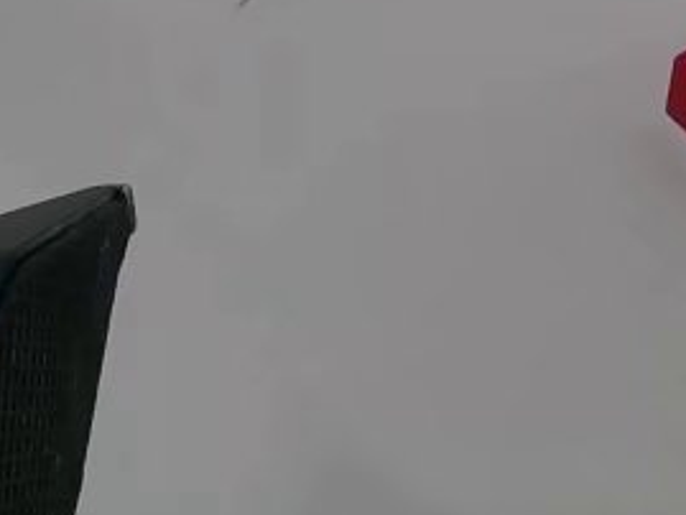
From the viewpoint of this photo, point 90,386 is 9.2 centimeters away.
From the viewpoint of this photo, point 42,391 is 7.8 centimeters away.
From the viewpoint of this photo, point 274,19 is 25.0 centimeters away.
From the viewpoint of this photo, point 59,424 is 8.3 centimeters away.
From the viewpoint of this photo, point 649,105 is 22.0 centimeters away.
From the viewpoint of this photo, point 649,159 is 21.3 centimeters away.
